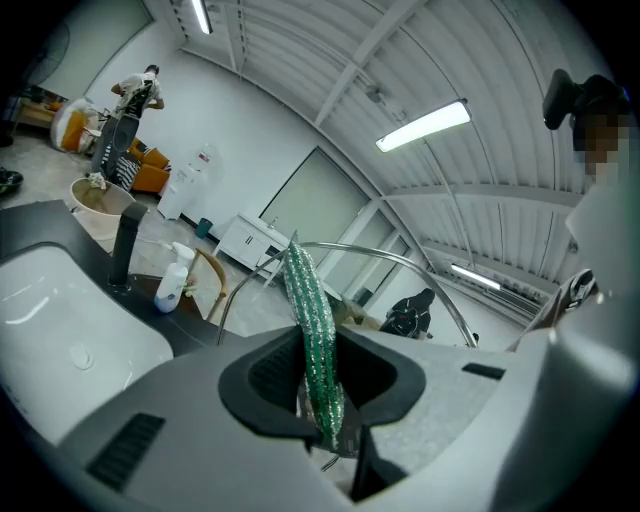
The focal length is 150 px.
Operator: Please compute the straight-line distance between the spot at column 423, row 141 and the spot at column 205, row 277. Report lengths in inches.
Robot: ~114.3 inches.
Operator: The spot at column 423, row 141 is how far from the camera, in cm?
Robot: ~121.1 centimetres.
